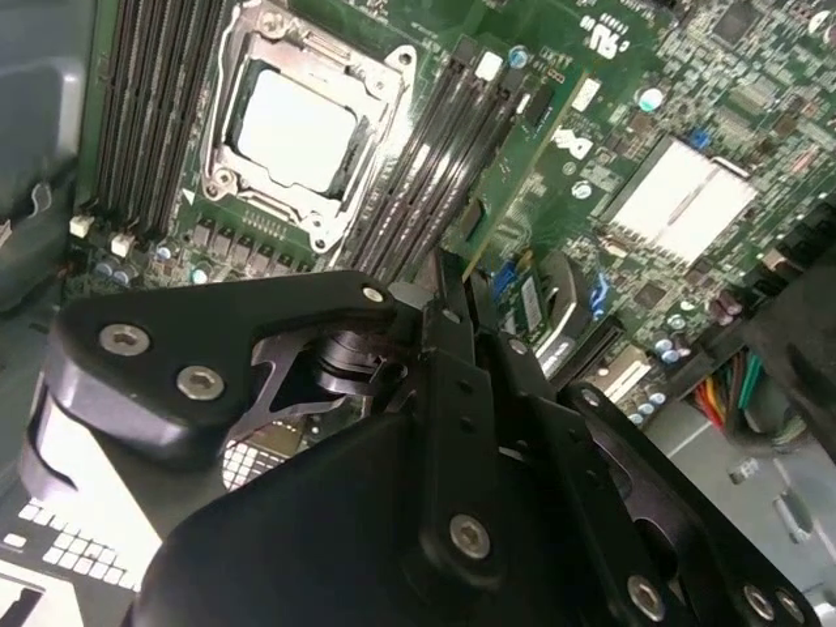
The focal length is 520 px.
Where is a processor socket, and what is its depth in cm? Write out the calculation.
Position in the image: (306, 110)
Opposite edges: (272, 214), (327, 32)
Size in the image = √((327 − 272)² + (214 − 32)²) = 190 px
Real size ≈ 8.2 cm
Depth = focal length × real size ÷ size in the image = 520 × 8.2 ÷ 190 = 22.4 cm
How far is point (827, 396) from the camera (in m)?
0.183
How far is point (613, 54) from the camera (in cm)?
19.7
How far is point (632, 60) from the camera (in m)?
0.198
